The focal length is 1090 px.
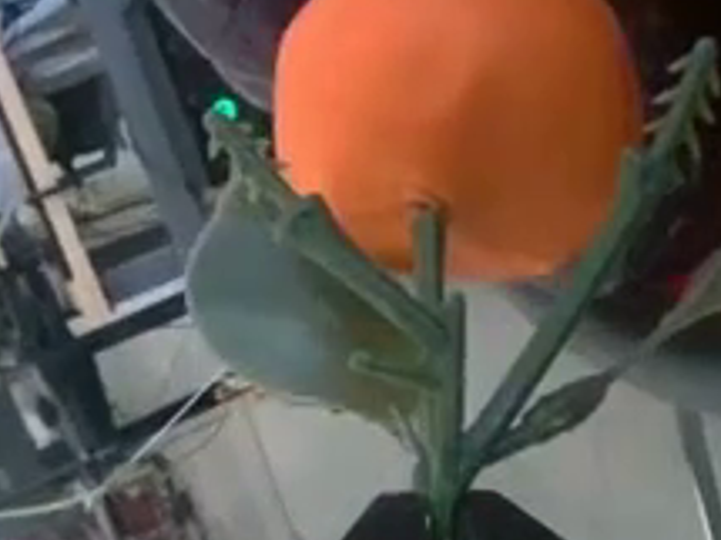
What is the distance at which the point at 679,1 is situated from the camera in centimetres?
14.6

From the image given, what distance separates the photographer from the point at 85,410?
339.3 cm

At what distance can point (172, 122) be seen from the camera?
2.902 m

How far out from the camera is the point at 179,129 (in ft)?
9.459

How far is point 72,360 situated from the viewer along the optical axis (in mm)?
3382

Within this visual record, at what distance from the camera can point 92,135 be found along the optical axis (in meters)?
3.405

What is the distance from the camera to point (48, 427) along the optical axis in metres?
3.409
